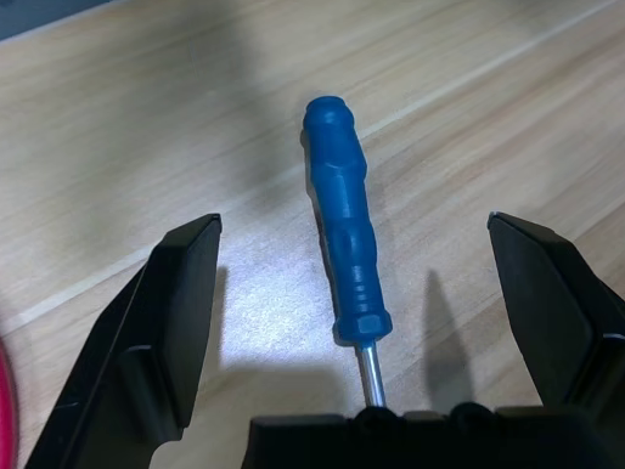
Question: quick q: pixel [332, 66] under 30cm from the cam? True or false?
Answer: true

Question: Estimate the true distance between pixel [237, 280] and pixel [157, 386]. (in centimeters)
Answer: approximately 9.1cm

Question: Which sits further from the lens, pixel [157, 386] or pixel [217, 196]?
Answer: pixel [217, 196]

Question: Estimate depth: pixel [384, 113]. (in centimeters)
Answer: approximately 20.2cm

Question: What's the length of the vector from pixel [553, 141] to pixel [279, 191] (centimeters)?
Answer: approximately 12.5cm

